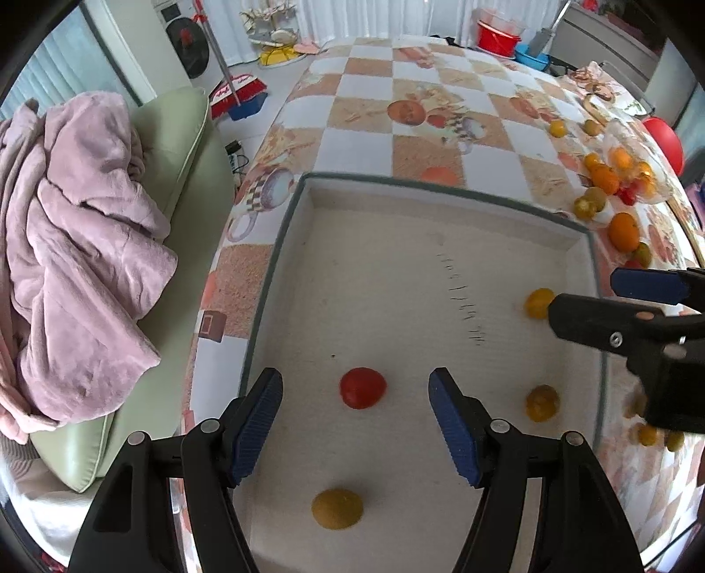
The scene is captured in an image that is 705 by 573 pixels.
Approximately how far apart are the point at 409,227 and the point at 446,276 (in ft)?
0.14

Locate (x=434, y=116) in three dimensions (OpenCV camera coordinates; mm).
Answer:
(82, -192, 226)

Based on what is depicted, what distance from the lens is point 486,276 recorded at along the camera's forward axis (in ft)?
0.54

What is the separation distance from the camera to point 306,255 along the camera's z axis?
176 mm

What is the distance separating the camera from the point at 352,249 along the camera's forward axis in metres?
0.17

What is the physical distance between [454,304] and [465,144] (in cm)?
16.4

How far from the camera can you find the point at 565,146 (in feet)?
0.69

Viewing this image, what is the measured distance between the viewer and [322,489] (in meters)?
0.13

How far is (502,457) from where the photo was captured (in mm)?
56

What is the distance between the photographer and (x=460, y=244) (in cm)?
17.2

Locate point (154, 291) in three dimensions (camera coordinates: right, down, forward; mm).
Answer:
(-318, -15, 347)

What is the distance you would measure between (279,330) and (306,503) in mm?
108

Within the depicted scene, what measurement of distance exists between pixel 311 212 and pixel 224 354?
11.3 centimetres

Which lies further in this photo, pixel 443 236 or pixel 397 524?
pixel 443 236

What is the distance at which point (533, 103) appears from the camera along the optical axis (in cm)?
24.0

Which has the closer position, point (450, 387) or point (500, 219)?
point (450, 387)

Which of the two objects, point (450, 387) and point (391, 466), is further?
point (391, 466)
